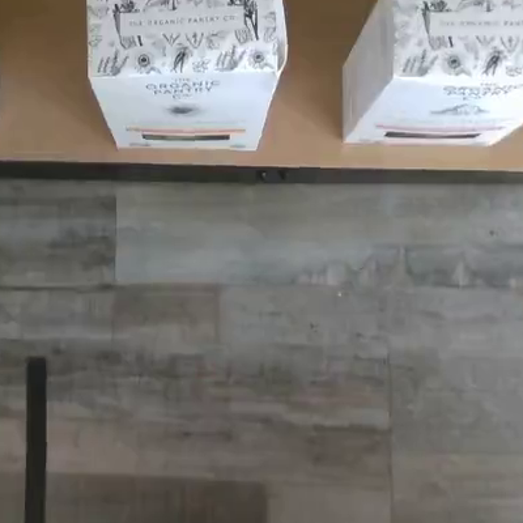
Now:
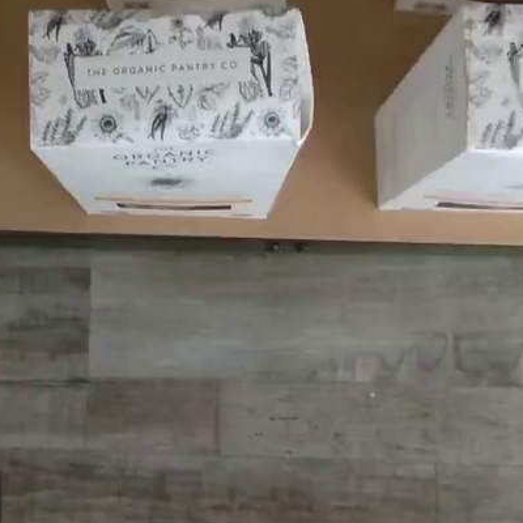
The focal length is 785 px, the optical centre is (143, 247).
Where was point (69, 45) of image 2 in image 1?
[117, 4]
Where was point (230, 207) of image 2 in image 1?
[229, 137]
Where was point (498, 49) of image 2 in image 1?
[415, 6]
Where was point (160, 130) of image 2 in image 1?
[180, 64]
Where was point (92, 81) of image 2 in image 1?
[132, 30]
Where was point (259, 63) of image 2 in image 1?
[249, 16]
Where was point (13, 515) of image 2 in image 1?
[56, 391]
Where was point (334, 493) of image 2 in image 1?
[309, 371]
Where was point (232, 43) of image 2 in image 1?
[230, 2]
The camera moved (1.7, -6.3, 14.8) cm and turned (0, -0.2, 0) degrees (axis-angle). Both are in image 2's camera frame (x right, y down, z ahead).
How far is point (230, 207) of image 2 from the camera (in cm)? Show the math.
Same point in image 1: (229, 137)
Lens distortion: small
Corrected for the turn = (229, 137) rotated by (0, 0.2, 0) degrees = (232, 137)
Disparity in y = 137 - 207 = -70 px
Pixels from centre = 137 - 247 = -110 px
Depth = (focal length * move down - pixels from centre * move ahead) / disparity = (785 * (-6.3) - (-110) * 14.8) / (-70) = (-4945.5 - (-1628)) / (-70) = -3317.5 / (-70) = 47.4 cm
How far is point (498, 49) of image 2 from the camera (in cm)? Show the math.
Same point in image 1: (415, 6)
Lens distortion: small
Corrected for the turn = (415, 6) rotated by (0, 0.2, 0) degrees = (418, 6)
Disparity in x = 418 - 498 = -80 px
Pixels from centre = 418 - 143 = 275 px
Depth = (focal length * move right - pixels from centre * move ahead) / disparity = (785 * 1.7 - 275 * 14.8) / (-80) = (1334.5 - 4070) / (-80) = -2735.5 / (-80) = 34.2 cm
